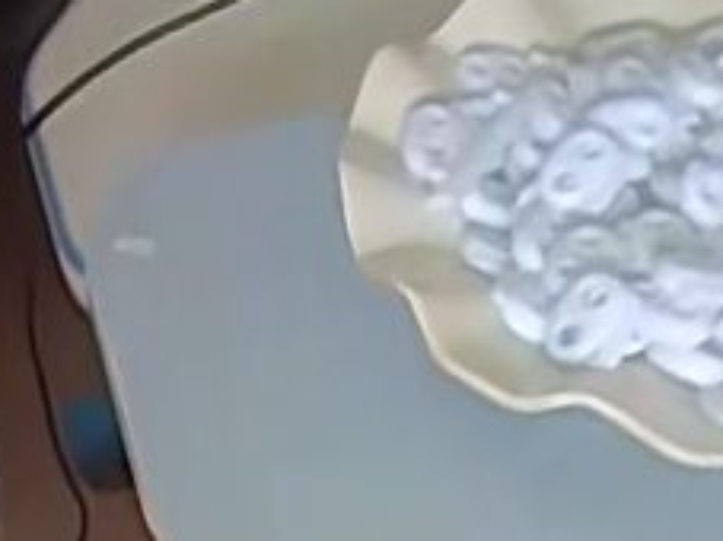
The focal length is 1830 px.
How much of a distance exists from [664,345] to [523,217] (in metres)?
0.052

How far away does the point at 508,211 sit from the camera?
0.434m

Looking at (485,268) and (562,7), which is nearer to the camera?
(485,268)

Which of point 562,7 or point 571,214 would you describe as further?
point 562,7

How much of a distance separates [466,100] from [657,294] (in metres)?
0.087

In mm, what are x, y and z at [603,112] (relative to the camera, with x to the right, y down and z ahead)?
(58, -38, 439)

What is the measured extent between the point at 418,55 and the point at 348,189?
0.072 m

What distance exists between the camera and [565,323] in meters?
0.398

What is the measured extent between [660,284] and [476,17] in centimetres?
11.5

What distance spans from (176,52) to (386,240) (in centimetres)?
20.2

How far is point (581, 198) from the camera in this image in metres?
0.427

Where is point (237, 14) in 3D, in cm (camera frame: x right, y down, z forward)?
(-4.0, -8.3, 59.1)

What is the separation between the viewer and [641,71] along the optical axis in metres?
0.452

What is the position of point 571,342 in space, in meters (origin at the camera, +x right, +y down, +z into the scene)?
(0.045, 0.015, 0.395)

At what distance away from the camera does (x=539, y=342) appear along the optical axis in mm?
399

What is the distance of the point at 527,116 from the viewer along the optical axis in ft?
1.492

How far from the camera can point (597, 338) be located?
0.394 metres

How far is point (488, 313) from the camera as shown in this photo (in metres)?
0.404

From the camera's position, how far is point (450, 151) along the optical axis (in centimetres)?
44.5
